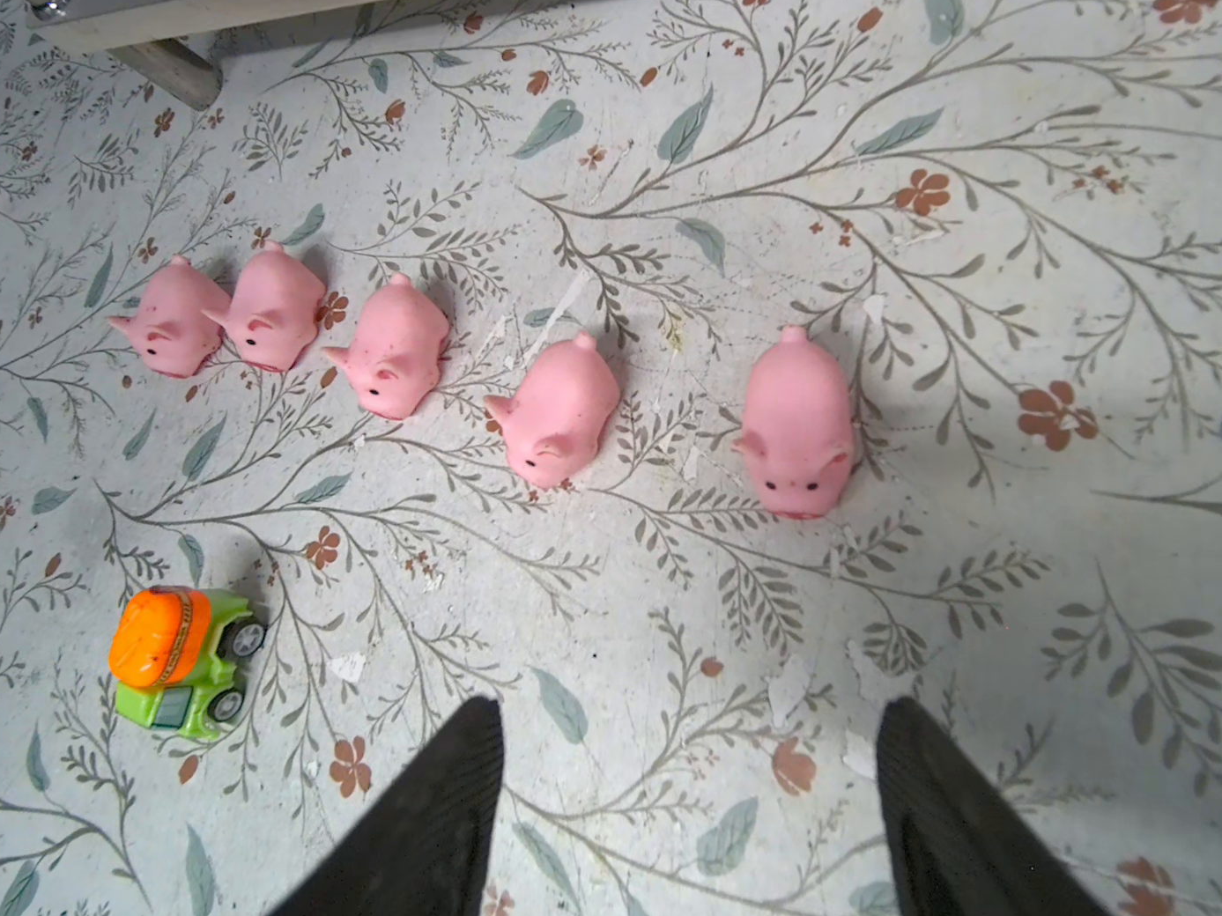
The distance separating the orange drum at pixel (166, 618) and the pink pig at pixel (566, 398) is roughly 6.2 in.
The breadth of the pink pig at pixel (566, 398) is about 1.5 in.
